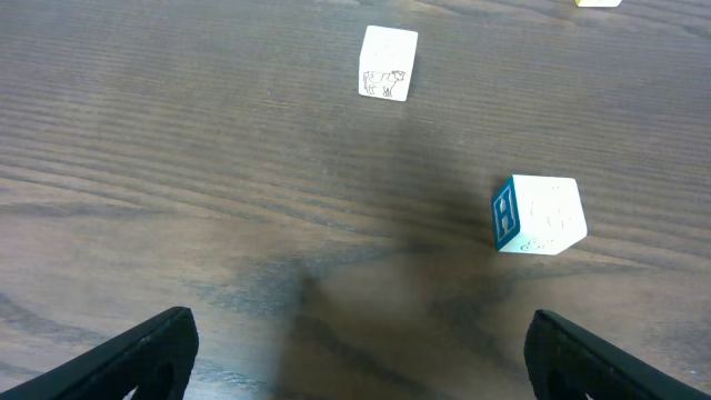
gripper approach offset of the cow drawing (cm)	15.3
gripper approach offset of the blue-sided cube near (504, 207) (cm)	8.9
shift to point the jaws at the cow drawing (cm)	right: 1.1, then up: 4.3
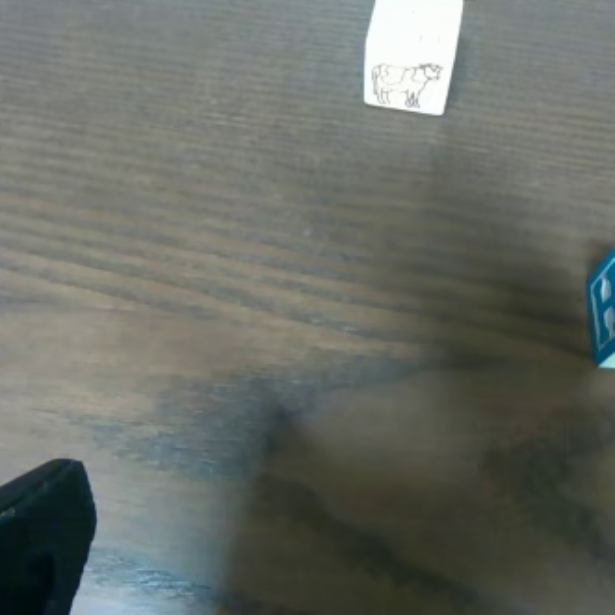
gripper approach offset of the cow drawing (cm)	15.3
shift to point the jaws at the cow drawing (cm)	right: 1.1, then up: 4.3
